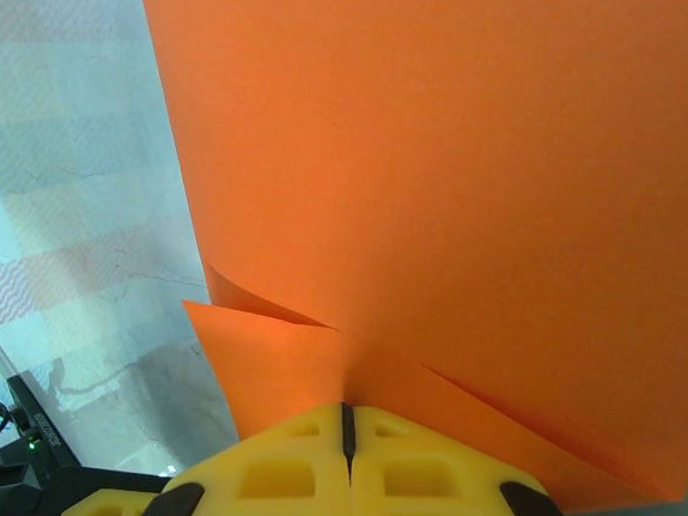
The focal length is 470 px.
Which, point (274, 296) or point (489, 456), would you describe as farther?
point (274, 296)

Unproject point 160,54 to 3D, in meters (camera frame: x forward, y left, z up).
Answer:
(0.099, 0.039, 0.043)

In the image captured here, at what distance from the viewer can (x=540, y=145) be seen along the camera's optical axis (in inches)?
2.01

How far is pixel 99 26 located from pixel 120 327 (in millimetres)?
111

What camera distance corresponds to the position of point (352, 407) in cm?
8.8

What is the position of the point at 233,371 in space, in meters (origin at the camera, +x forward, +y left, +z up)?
(0.115, 0.027, -0.028)

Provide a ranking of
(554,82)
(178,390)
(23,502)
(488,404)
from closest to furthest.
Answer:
1. (554,82)
2. (488,404)
3. (23,502)
4. (178,390)

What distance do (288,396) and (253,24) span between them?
0.250 ft

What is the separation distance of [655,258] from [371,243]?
0.129ft

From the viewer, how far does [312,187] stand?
8.0 cm

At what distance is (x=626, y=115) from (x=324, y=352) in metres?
0.065

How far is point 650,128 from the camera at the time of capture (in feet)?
0.144

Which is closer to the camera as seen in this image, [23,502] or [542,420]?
[542,420]

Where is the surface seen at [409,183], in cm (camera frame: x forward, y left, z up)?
(6.6, -0.9, 1.0)

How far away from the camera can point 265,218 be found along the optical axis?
92mm

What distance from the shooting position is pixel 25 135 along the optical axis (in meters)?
0.188

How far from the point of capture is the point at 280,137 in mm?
81

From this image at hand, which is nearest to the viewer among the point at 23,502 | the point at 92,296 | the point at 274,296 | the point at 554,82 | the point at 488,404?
the point at 554,82

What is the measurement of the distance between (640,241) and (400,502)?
4.2 centimetres

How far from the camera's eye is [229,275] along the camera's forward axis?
0.357 feet

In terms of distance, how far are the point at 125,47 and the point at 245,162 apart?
0.165 feet

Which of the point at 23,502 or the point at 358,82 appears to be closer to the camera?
the point at 358,82

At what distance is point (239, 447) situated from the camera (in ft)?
0.242
